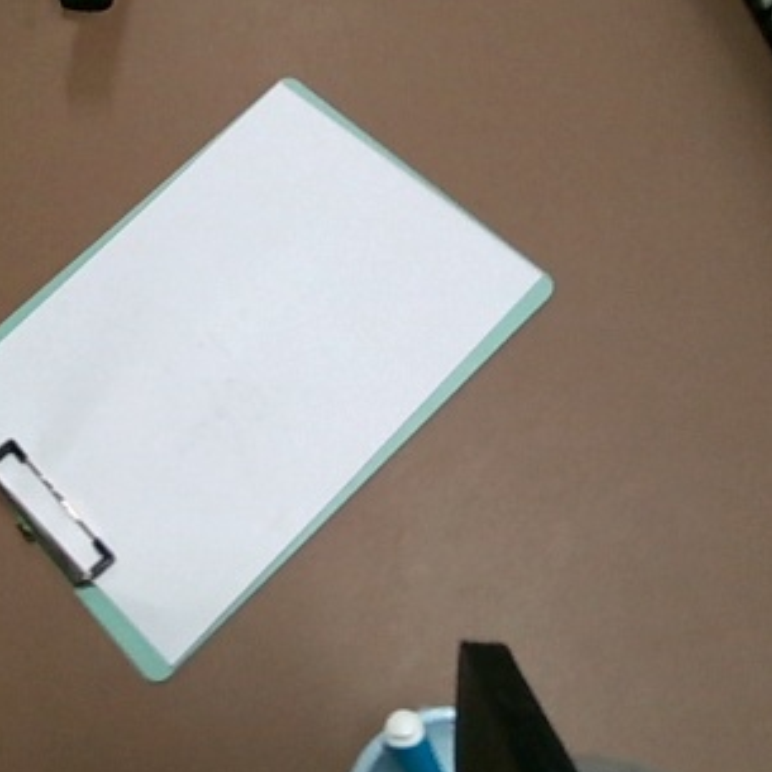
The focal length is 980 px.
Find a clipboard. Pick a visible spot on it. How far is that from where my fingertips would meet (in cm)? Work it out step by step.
Where the fingertips would meet: at (177, 662), depth: about 16.4 cm
Clipboard: at (193, 396), depth: about 55.8 cm
Forward = object depth - fingertip depth = 55.8 - 16.4 = 39.4 cm
Right of the fingertips: about -1.7 cm
Down from the fingertips: about -0.9 cm
Total distance = sqrt(forward^2 + right^2 + down^2) = sqrt(39.4^2 + (-1.7)^2 + (-0.9)^2) = 39.4 cm
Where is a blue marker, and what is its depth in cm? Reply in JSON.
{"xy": [406, 742], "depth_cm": 36.8}
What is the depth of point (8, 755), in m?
0.50
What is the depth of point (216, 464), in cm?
54.0
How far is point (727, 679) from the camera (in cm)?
46.2
